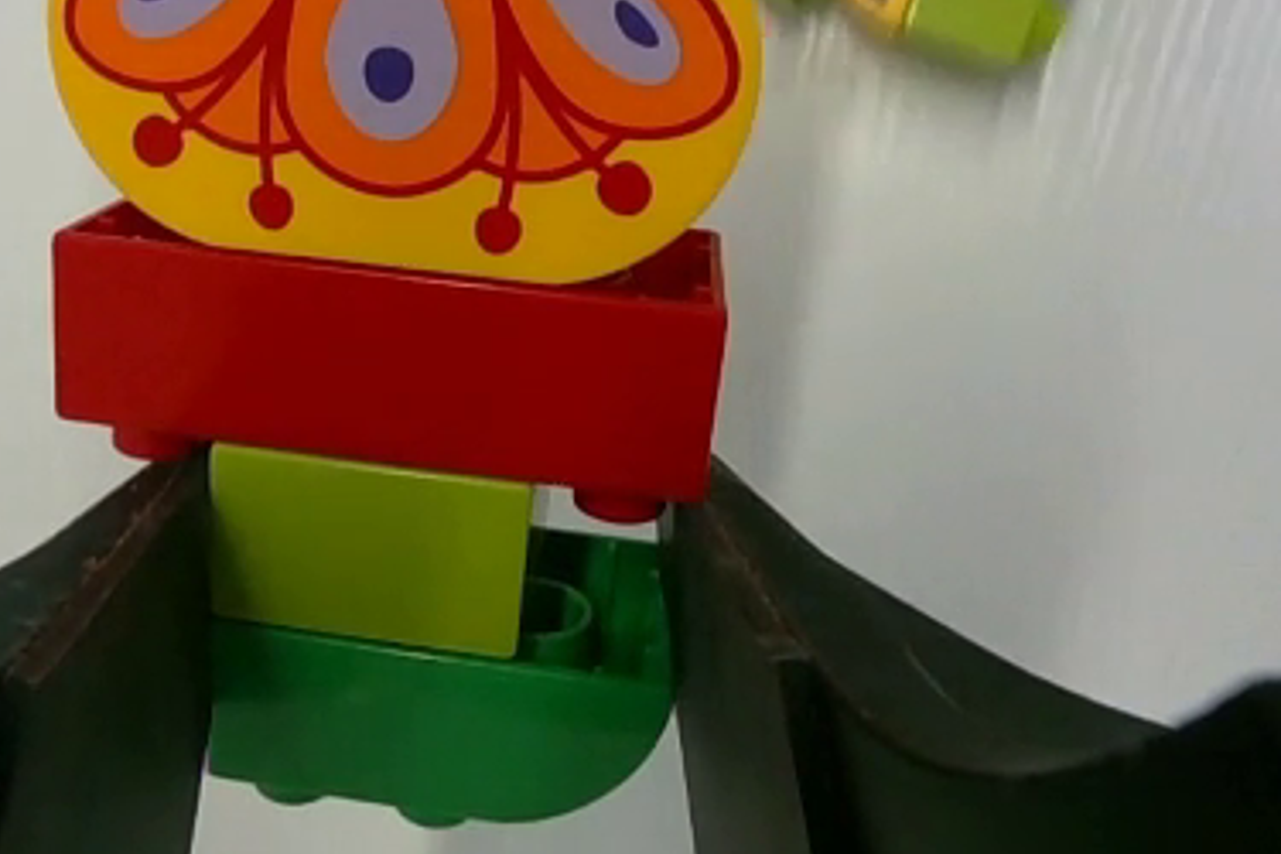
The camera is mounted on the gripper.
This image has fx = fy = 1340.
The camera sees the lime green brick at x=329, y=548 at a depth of 5.2 in.
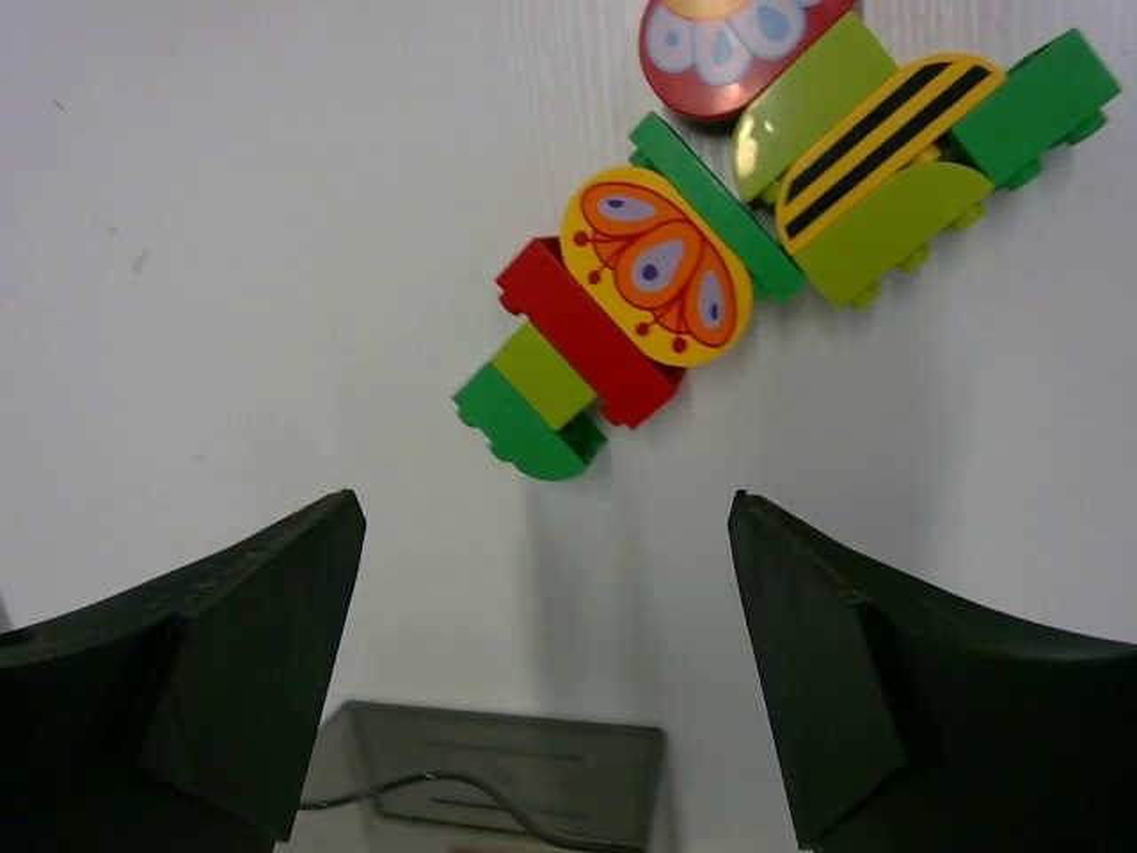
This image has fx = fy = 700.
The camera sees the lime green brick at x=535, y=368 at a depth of 8.6 in.
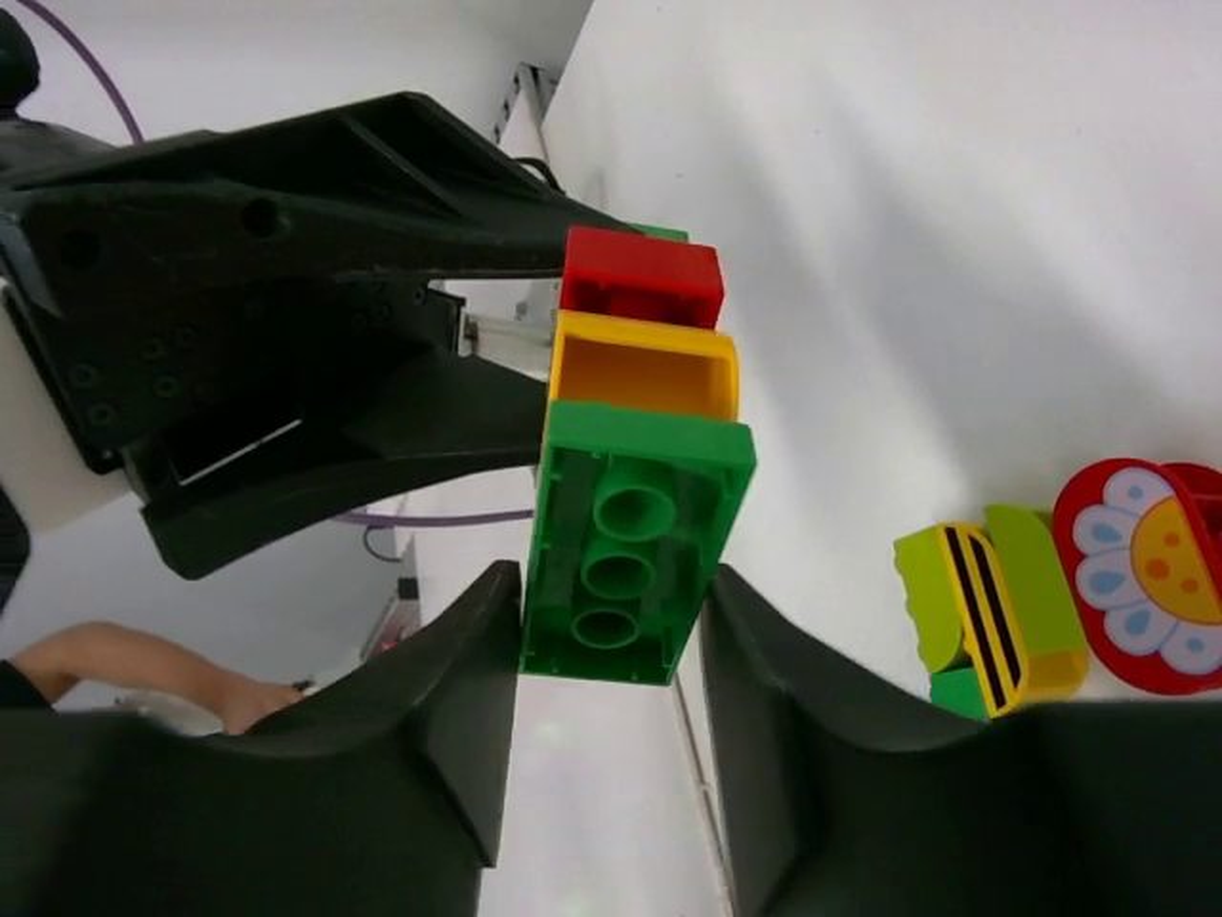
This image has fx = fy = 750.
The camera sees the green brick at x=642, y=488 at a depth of 4.4 in.
